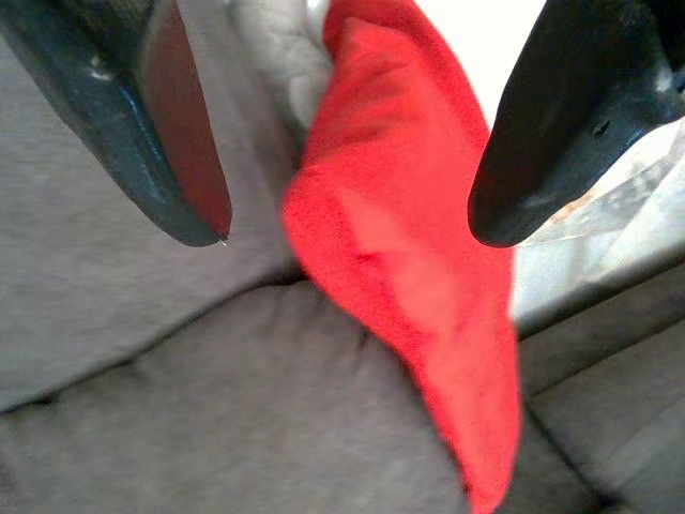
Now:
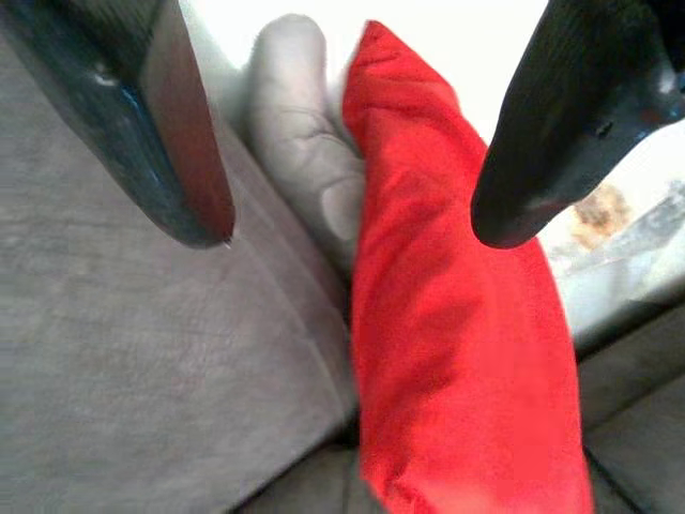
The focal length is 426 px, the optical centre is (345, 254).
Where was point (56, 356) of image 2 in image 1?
out of view
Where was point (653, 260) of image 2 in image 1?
[611, 242]
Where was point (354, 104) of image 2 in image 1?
[334, 20]
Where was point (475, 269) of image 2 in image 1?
[421, 114]
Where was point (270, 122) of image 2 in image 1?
[248, 17]
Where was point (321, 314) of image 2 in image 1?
[272, 154]
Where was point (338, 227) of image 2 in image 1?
[302, 112]
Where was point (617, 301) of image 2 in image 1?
[573, 280]
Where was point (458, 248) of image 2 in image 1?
[407, 96]
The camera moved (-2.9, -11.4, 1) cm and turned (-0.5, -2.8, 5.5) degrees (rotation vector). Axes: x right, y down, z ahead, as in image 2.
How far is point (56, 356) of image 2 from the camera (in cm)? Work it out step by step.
In image 1: out of view, so can't triangulate
Depth ≈ 18.8 cm
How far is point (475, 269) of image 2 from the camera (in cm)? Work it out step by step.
In image 1: (421, 114)
Lens distortion: small
With the camera's turn undone = (421, 114) rotated by (0.5, 2.8, -5.5) degrees = (429, 101)
Parallax in y = 101 − 269 = -168 px
Pixels from centre = 101 − 254 = -153 px
Depth = (focal length × move down − pixels from centre × move ahead) ÷ parallax = (426 × (-11.4) − (-153) × 1) ÷ (-168) = (-4856.4 − (-153)) ÷ (-168) = -4703.4 ÷ (-168) = 28.0 cm
